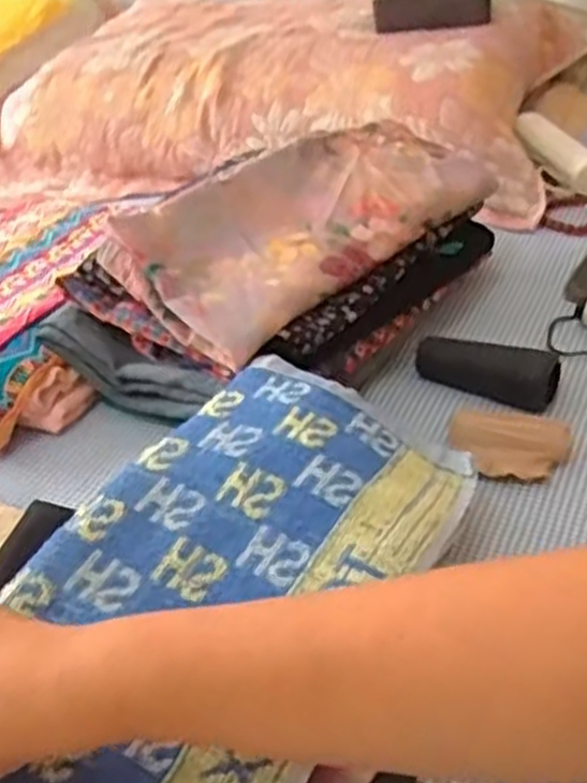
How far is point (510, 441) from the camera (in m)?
0.552
